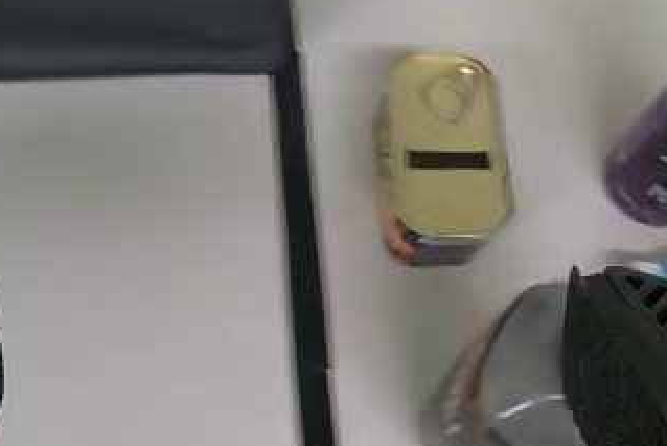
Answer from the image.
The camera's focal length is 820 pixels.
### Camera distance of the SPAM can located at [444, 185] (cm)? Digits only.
39.2

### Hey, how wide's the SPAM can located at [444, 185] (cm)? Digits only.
6.1

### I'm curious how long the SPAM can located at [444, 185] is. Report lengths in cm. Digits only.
10.7

